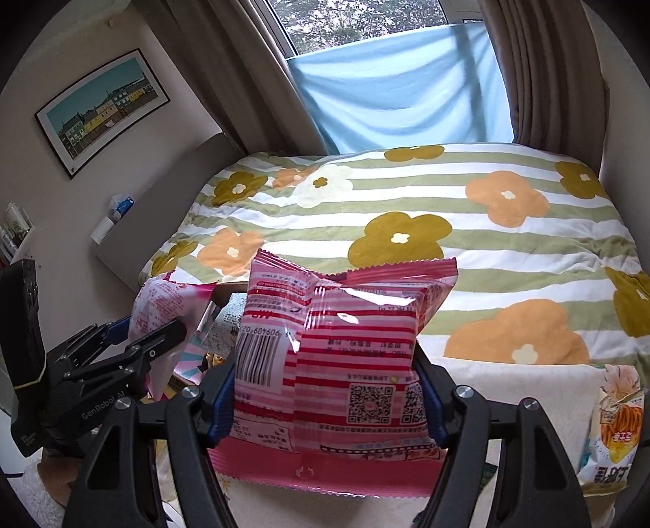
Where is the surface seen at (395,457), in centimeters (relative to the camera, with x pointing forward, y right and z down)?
(7.1, 2.5, 6.6)

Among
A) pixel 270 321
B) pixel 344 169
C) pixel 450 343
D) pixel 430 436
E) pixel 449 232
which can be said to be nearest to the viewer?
pixel 430 436

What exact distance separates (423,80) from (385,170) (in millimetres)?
606

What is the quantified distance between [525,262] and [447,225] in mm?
245

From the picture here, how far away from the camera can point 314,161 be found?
1.267m

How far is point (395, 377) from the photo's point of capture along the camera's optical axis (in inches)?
2.98

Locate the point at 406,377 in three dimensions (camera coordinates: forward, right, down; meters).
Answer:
(0.076, 0.027, 0.033)

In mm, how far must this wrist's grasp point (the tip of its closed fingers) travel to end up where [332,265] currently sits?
567

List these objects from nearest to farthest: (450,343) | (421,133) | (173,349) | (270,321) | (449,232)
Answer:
1. (270,321)
2. (173,349)
3. (450,343)
4. (449,232)
5. (421,133)

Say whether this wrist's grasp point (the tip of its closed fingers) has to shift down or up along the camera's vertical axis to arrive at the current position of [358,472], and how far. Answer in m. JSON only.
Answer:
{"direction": "down", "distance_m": 0.037}

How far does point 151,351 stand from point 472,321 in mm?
480

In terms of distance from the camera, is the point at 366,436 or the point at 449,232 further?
the point at 449,232

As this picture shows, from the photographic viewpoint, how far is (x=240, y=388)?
3.31 inches

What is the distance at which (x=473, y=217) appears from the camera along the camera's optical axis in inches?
23.91

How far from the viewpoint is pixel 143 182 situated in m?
0.989

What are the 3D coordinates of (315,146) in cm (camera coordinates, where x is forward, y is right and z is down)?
(135.8, -6.6, -78.7)

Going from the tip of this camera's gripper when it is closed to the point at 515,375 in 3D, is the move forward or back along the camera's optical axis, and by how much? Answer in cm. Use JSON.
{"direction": "forward", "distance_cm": 8.2}

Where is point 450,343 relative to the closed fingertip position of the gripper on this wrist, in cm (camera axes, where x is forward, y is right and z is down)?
(26.8, 22.1, 8.1)

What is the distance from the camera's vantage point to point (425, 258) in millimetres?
591

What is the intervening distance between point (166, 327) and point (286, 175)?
1.180 m

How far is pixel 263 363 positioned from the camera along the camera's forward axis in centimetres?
8.5

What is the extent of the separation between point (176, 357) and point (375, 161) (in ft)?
3.361

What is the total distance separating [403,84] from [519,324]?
1206mm

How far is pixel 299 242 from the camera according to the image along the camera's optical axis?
2.702 feet

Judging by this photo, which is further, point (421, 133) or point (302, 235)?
point (421, 133)

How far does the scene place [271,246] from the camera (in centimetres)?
86.9

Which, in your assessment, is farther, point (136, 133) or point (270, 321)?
point (136, 133)
